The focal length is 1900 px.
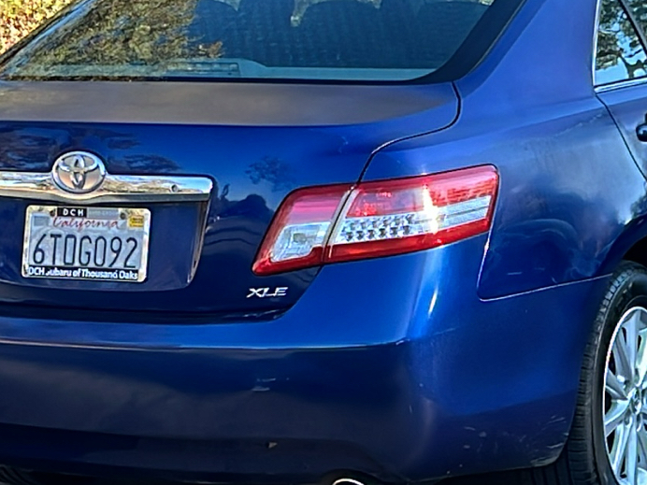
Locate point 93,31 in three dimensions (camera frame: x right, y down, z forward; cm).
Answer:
(-62, -57, 513)

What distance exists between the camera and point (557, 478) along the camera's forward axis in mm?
4512

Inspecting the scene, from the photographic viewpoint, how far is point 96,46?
5.01m

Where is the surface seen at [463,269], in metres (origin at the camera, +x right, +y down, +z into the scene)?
(0.30, 0.06, 4.09)

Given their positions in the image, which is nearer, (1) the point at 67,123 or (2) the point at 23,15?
(1) the point at 67,123

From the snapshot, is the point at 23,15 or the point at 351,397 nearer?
the point at 351,397

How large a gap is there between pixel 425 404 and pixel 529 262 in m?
0.44

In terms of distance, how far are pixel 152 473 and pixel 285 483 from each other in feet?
0.97

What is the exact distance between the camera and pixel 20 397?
166 inches

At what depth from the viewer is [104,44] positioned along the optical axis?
5006mm

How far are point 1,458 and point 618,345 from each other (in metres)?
1.50

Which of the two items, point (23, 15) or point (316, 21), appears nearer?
point (316, 21)

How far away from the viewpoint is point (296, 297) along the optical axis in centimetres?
405

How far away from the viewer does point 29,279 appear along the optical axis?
4261 millimetres

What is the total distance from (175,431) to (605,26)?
166cm

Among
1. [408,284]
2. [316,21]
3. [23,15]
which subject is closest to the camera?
[408,284]

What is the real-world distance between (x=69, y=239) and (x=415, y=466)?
91cm

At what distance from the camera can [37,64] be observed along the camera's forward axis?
499 centimetres

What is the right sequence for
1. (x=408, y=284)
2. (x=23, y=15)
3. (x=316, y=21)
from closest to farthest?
(x=408, y=284)
(x=316, y=21)
(x=23, y=15)

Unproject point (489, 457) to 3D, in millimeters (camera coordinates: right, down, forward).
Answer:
(371, 481, 4246)

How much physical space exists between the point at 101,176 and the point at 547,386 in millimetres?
1112

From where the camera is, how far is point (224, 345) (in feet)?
13.3

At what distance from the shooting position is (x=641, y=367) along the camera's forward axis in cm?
478
